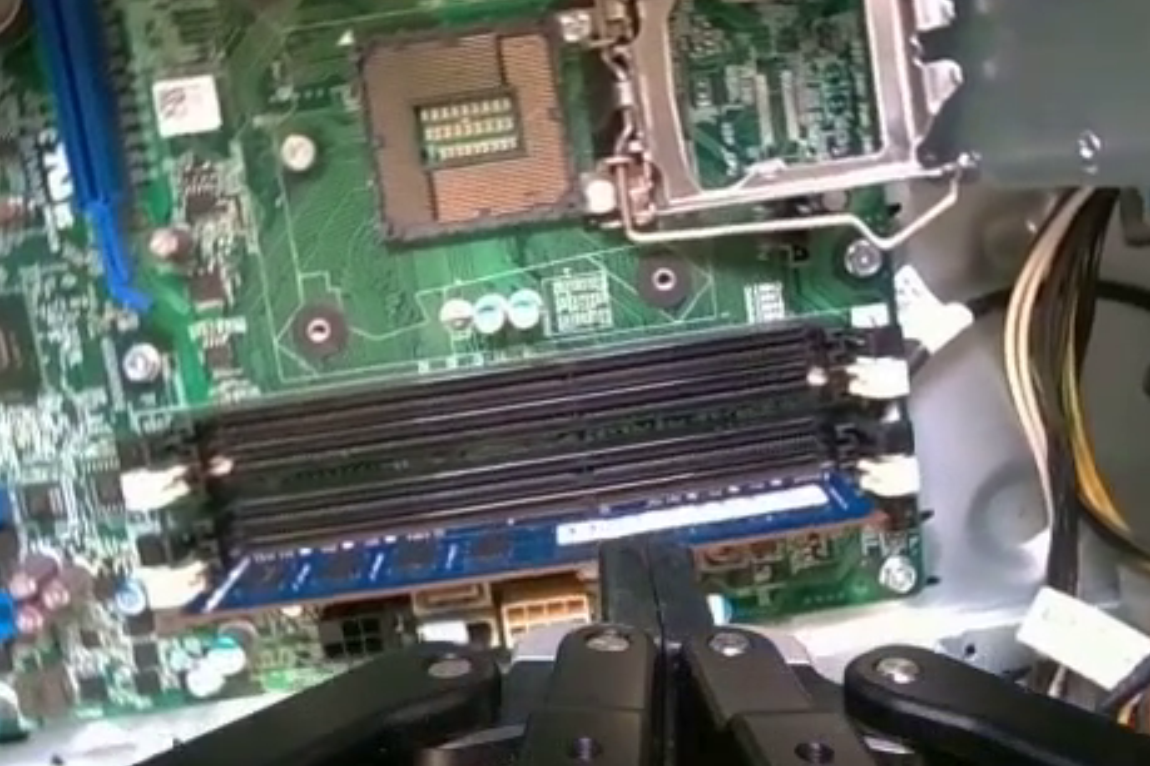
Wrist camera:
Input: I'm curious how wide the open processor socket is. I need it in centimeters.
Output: 4
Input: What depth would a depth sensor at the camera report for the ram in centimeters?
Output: 19
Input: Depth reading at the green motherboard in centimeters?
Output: 21
